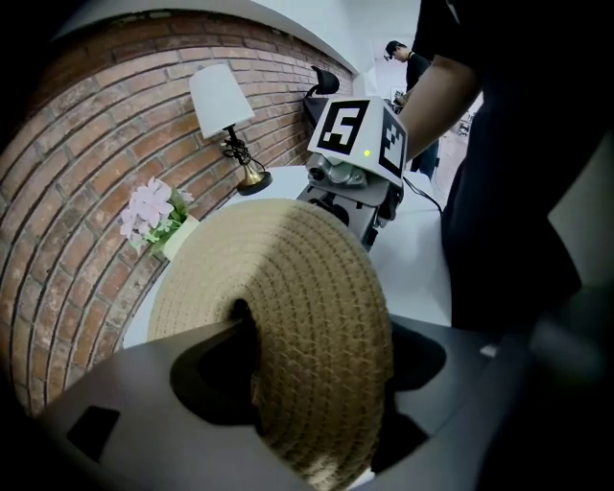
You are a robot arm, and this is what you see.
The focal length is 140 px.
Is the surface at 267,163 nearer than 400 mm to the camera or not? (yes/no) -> no
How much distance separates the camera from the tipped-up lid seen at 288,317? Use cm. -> That's 7.3 cm.
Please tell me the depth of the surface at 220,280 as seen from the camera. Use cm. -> Close to 8.4 cm.
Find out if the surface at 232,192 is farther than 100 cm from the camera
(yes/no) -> no
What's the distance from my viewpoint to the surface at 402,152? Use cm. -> The depth is 11.3 cm.
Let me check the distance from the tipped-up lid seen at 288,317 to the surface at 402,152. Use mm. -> Around 169 mm, point to point.
